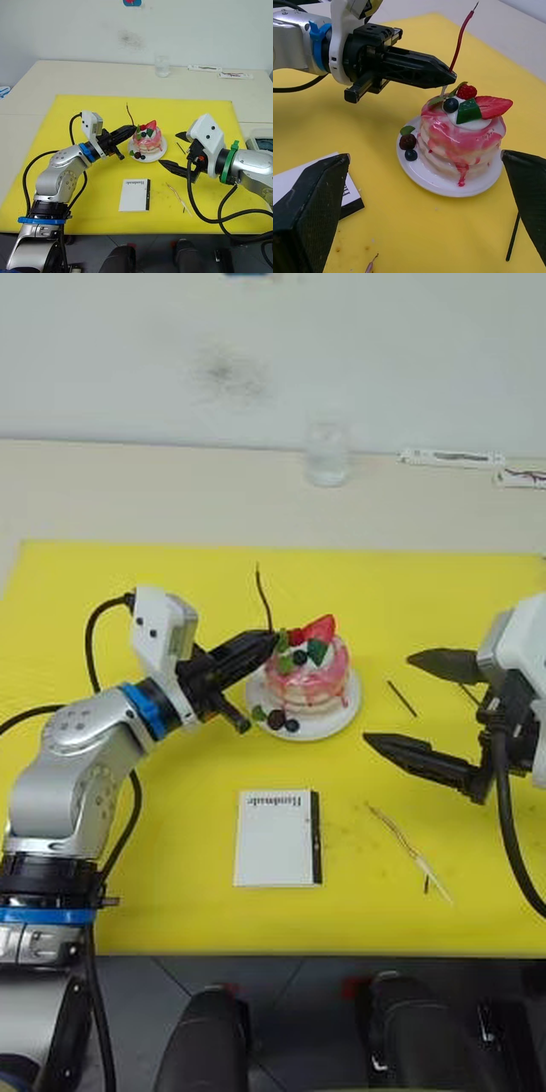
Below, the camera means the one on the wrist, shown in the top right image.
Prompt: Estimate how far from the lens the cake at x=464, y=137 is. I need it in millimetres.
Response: It's about 198 millimetres away.

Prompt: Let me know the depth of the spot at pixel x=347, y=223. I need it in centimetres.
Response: It's roughly 20.5 centimetres from the lens.

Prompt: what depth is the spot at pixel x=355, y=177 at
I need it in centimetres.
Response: Looks like 23.7 centimetres.

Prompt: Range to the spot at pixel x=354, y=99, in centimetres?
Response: I'd say 19.8 centimetres.

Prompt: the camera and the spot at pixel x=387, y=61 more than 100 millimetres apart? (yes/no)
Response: Yes

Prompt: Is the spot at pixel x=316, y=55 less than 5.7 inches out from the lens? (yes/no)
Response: No

